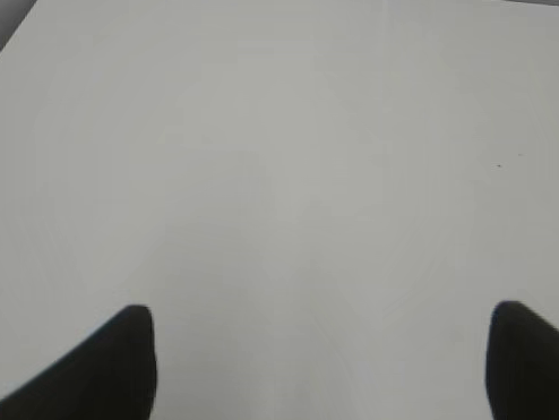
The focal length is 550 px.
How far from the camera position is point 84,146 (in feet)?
1.560

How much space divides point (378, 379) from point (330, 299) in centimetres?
6.2

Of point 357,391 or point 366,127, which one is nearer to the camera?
point 357,391

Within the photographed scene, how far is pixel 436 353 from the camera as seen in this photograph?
368mm

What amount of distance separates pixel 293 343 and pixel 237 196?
5.18 inches

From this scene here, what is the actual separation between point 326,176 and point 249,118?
3.80 inches

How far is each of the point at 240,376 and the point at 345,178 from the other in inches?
7.34

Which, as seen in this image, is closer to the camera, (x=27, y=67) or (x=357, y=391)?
(x=357, y=391)

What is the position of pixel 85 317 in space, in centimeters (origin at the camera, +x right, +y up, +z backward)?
(-12.7, -7.0, -37.9)

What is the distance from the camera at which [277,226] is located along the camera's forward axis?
42.9 centimetres

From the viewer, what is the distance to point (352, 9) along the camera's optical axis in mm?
630

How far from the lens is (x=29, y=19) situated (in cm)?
58.7

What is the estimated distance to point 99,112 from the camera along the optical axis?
50.3 centimetres

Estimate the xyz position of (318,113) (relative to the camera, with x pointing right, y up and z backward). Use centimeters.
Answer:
(3.6, 9.0, -51.3)

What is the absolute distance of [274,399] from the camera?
0.347 m

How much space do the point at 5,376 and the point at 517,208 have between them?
1.261 feet

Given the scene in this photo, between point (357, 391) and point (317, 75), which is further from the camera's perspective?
point (317, 75)

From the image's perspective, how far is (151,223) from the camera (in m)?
0.428

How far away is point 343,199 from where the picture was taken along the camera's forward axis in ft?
1.471

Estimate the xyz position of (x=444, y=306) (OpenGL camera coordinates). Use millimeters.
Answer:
(116, -67, -390)

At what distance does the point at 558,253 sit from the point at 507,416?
0.360 m
